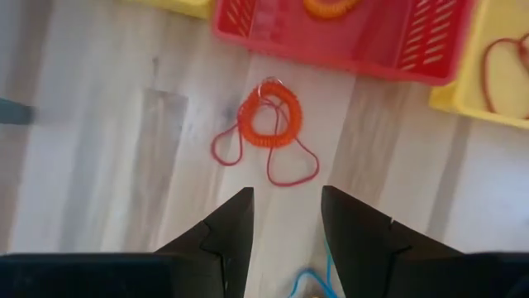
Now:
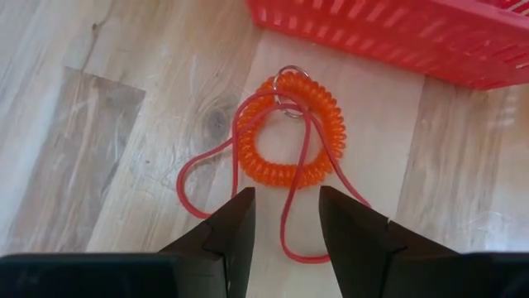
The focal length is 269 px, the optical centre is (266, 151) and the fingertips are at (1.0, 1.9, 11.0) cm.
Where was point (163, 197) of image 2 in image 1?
[204, 156]
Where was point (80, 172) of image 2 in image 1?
[161, 146]
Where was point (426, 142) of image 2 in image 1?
[355, 116]
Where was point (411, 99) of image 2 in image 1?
[346, 89]
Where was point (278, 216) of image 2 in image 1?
[265, 163]
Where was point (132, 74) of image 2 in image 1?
[179, 87]
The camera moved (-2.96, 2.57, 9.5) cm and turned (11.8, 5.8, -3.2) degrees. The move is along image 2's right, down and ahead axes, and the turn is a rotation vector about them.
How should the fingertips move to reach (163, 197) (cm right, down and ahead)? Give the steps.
In image 1: (204, 156)
Lens distortion: small
With the camera's turn undone = (204, 156) rotated by (-11.8, -5.8, 3.2) degrees = (171, 209)
Shift in y = 209 - 197 = 12 px
Pixels from centre = 209 - 151 = 58 px
Depth = (focal length * move down - pixels from centre * move ahead) / shift = (269 * 2.57 - 58 * 9.5) / 12 = (691.33 - 551) / 12 = 140.33 / 12 = 11.7 cm
Right of the camera = (x - centre x) * depth / focal length = (163 - 266) * 11.7 / 269 = -4.5 cm
Down from the camera = (y - centre y) * depth / focal length = (197 - 151) * 11.7 / 269 = 2.0 cm
From the fingertips = (right, down, depth) - fingertips = (-4.5, 2.0, 11.7) - (1.0, 1.9, 11.0) = (-5.5, 0.1, 0.7) cm
Between the fingers? no
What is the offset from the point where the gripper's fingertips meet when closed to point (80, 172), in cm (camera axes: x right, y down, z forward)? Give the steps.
In image 1: (161, 146)
Lens distortion: small
With the camera's turn undone = (161, 146) rotated by (-11.8, -5.8, 3.2) degrees = (125, 196)
Shift in x = 125 - 80 = 45 px
Pixels from centre = 125 - 266 = -141 px
Depth = (focal length * move right - pixels from centre * move ahead) / shift = (269 * (-2.96) - (-141) * 9.5) / 45 = (-796.24 - (-1339.5)) / 45 = 543.26 / 45 = 12.1 cm
Right of the camera = (x - centre x) * depth / focal length = (80 - 266) * 12.1 / 269 = -8.4 cm
Down from the camera = (y - centre y) * depth / focal length = (172 - 151) * 12.1 / 269 = 0.9 cm
From the fingertips = (right, down, depth) - fingertips = (-8.4, 0.9, 12.1) - (1.0, 1.9, 11.0) = (-9.4, -1.0, 1.1) cm
Between the fingers? no
